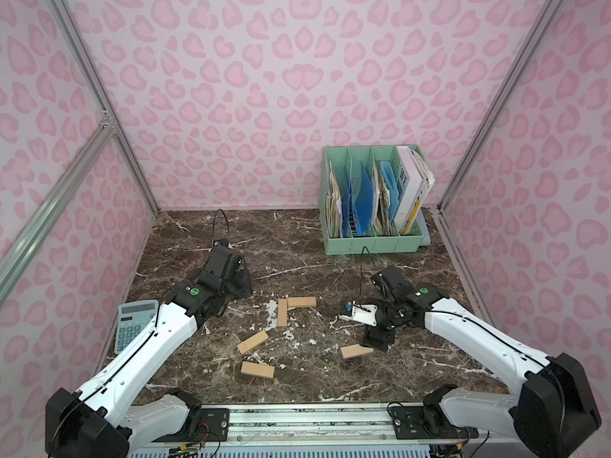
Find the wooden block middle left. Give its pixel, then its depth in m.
(249, 344), 0.879 m
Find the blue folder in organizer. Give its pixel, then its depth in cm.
(365, 221), 115.2 cm
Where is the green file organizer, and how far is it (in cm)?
(370, 200), 100.2 cm
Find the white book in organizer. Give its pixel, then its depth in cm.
(406, 214), 106.0 cm
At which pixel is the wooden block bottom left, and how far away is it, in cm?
(256, 369), 83.0 cm
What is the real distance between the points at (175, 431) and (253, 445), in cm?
21.3
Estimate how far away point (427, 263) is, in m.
1.066
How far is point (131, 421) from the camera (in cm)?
49.5
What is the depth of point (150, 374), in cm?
46.2
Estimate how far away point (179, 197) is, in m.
1.232
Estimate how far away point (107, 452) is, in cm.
39.8
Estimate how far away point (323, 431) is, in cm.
74.1
